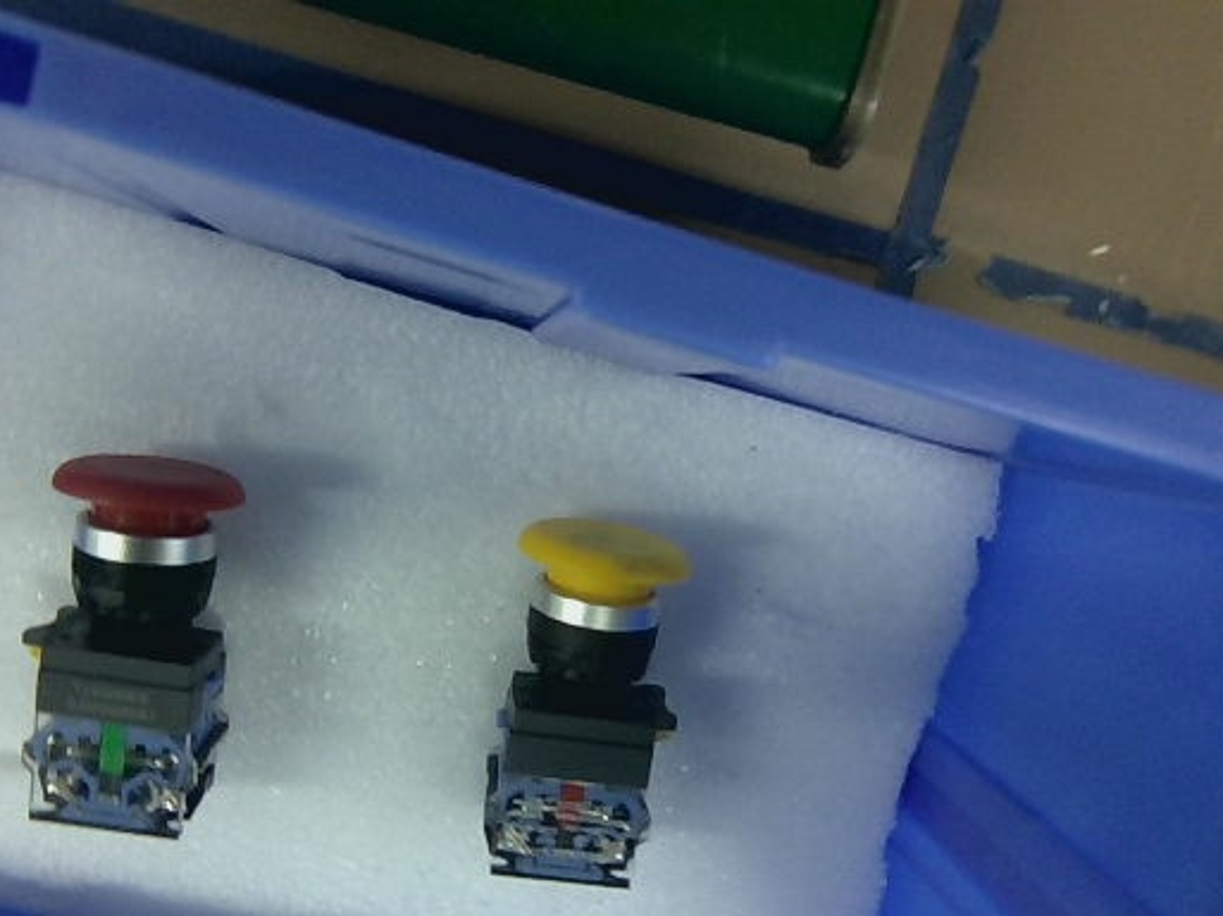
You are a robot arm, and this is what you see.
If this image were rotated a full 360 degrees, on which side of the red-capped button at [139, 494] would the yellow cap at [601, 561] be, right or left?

Right

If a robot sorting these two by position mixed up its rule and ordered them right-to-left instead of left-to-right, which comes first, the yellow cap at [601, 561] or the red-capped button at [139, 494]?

The yellow cap

